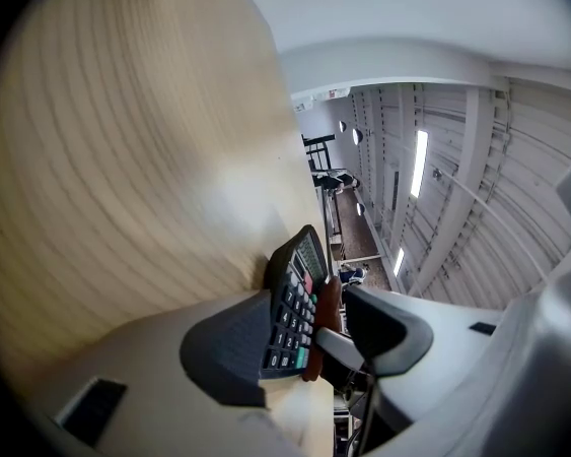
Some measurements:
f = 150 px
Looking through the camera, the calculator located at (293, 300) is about 0.14 m away.
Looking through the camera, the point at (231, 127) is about 0.11 m away.
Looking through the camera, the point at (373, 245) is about 4.13 m away.
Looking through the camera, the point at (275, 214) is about 0.18 m away.
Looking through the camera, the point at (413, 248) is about 3.06 m away.
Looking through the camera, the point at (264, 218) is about 0.15 m away.
